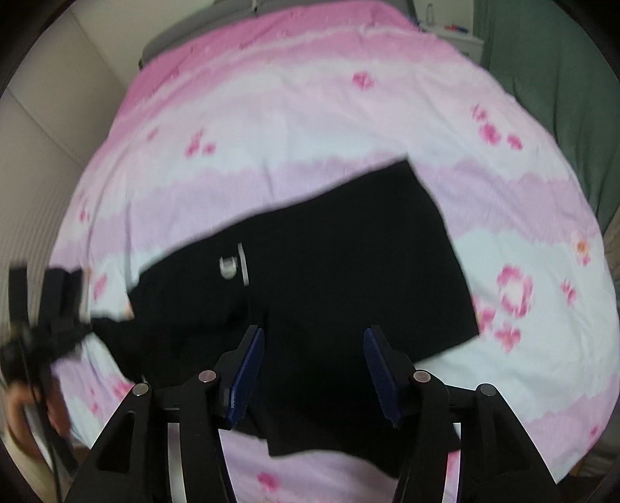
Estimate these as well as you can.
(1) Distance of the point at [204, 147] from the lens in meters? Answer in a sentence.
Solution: It's about 0.41 m away.
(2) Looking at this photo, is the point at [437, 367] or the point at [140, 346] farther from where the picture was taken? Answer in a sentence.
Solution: My answer is the point at [140, 346].
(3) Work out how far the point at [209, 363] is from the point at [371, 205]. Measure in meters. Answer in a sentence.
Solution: I'd say 0.30 m.
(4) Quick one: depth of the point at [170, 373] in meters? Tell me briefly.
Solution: Looks like 0.29 m.
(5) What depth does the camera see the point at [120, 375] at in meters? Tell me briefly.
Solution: Maybe 0.32 m.
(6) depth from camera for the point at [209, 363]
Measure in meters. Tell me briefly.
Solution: Estimated at 0.28 m.
